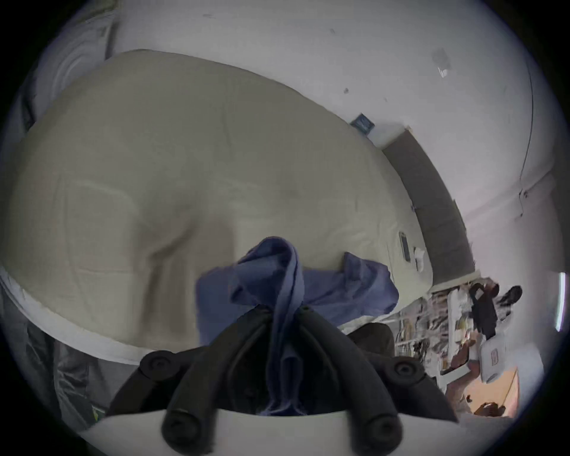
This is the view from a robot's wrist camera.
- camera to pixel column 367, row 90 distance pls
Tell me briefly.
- The camera is separated from pixel column 367, row 90 by 79.3 centimeters.
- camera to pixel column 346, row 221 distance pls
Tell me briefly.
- The camera is separated from pixel column 346, row 221 by 46.2 centimeters.
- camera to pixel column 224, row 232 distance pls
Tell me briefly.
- The camera is separated from pixel column 224, row 232 by 27.2 centimeters.
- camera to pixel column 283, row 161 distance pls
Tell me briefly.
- The camera is separated from pixel column 283, row 161 by 42.0 centimeters.
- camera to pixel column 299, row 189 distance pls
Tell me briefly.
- The camera is separated from pixel column 299, row 189 by 40.9 centimeters.
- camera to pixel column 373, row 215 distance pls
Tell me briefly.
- The camera is separated from pixel column 373, row 215 by 57.5 centimeters.
